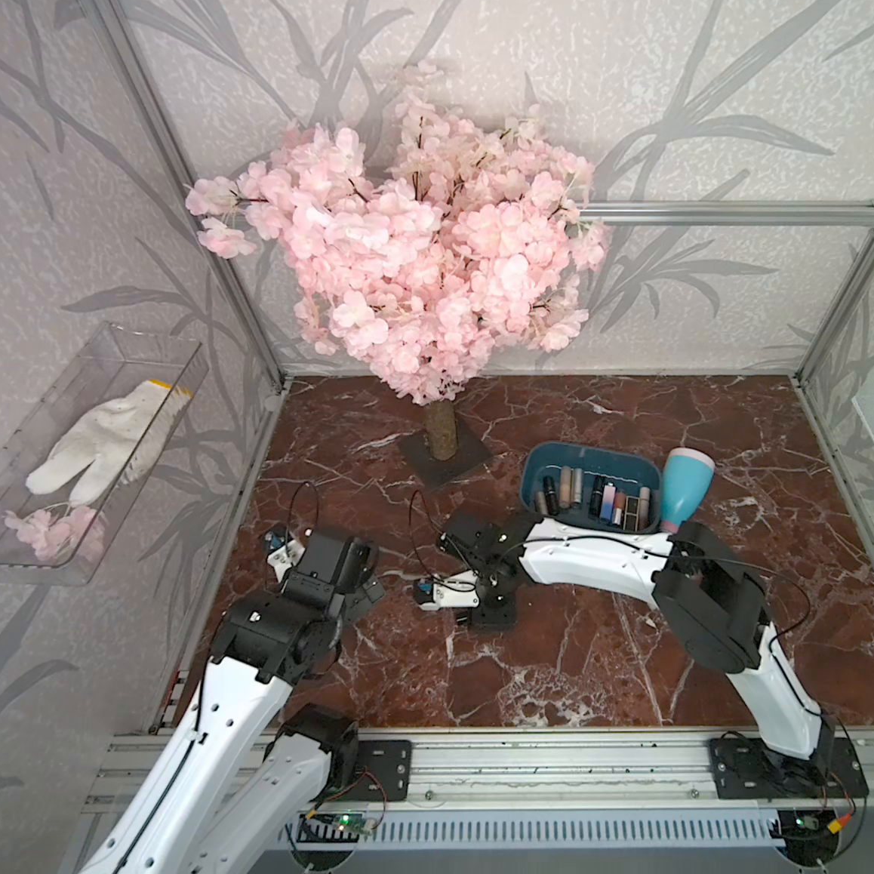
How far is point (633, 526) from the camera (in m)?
0.97
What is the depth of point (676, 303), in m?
1.15
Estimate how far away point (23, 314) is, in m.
0.64
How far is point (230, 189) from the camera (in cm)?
62.1
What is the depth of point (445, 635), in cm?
87.2
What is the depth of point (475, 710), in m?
0.80
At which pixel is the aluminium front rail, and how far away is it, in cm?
(458, 772), 76.2 cm
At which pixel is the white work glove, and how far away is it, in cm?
(113, 442), 68.6 cm
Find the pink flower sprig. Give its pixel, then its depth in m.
(67, 534), 0.609 m
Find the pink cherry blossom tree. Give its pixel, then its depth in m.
(474, 241), 0.675 m
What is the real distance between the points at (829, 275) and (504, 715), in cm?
99.1
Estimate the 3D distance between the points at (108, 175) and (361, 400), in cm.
56.5
